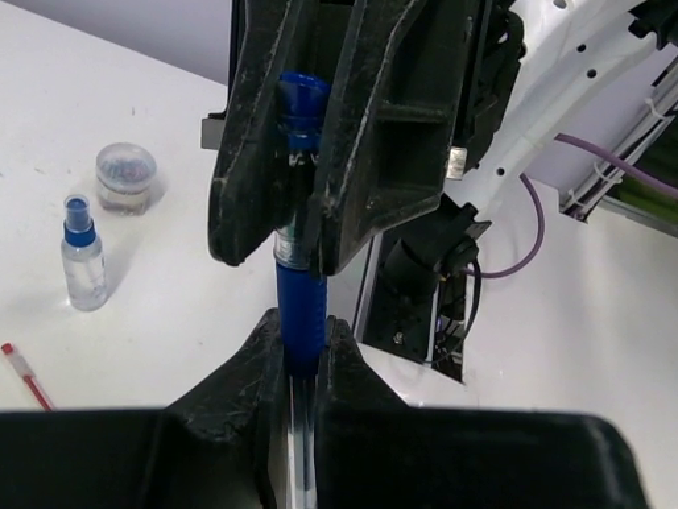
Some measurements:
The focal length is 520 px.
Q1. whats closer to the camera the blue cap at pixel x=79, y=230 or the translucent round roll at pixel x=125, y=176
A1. the blue cap

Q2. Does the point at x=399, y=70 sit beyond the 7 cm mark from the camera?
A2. yes

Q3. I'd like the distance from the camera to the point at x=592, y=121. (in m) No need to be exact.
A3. about 0.73 m

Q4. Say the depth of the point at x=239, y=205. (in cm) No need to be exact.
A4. about 8 cm

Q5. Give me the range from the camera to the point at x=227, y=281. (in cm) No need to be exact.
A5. about 53 cm

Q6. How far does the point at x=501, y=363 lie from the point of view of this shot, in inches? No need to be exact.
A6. about 23 in

